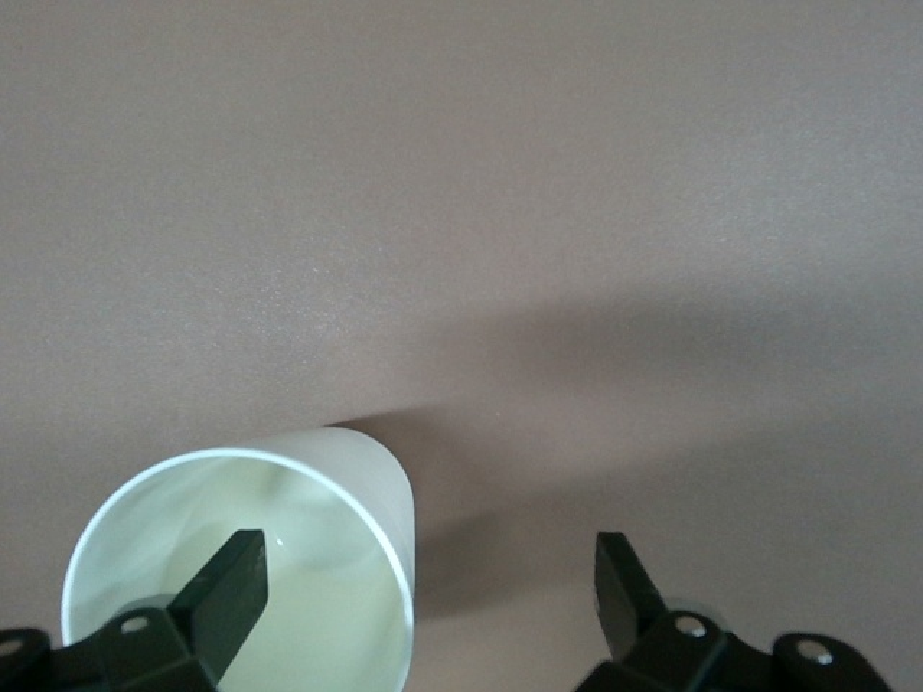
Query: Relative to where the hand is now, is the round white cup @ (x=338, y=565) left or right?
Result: left
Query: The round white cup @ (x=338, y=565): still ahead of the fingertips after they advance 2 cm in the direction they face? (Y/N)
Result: Y
